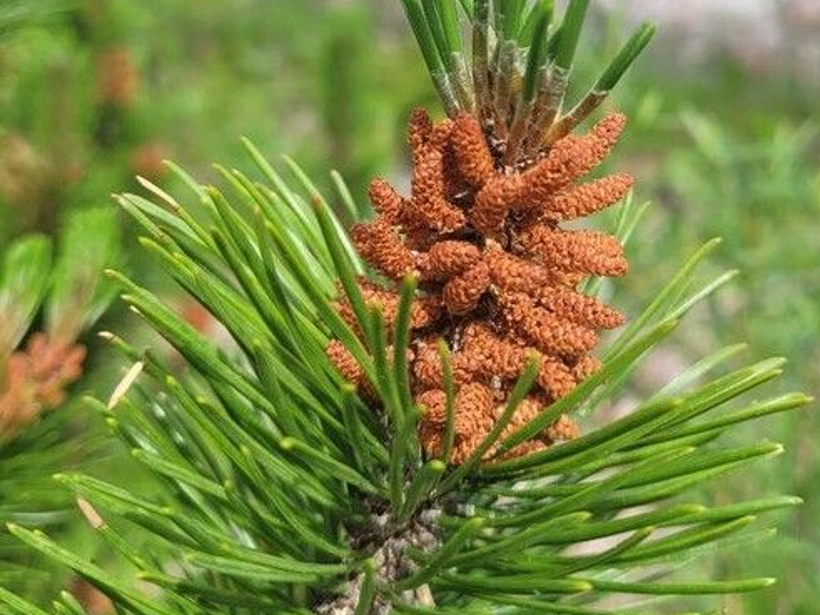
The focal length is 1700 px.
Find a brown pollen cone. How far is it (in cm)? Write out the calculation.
Location: (491, 274)
Endpoints: (465, 458), (501, 151)
Span in the image = √((501 − 465)² + (458 − 151)²) = 309 px
True span ≈ 3.8 cm
Distance from the camera = focal length × true span ÷ span in the image = 1700 × 3.8 ÷ 309 = 20.9 cm
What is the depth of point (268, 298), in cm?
20.3
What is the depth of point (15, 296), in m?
0.246
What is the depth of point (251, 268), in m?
0.202
